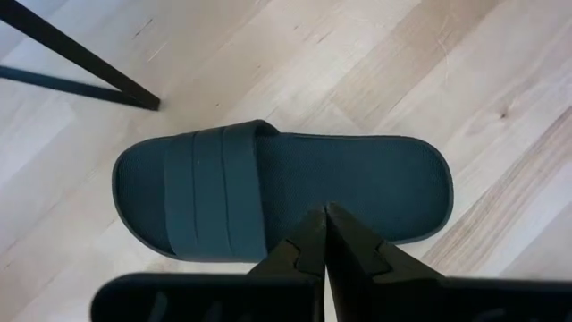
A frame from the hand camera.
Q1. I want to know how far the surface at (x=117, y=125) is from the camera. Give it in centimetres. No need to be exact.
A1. about 24 centimetres

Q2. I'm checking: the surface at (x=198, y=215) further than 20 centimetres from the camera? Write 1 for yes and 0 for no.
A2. 0

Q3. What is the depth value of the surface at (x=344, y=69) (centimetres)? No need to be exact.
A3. about 24 centimetres

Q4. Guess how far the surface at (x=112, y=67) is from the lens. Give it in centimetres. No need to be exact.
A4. about 18 centimetres

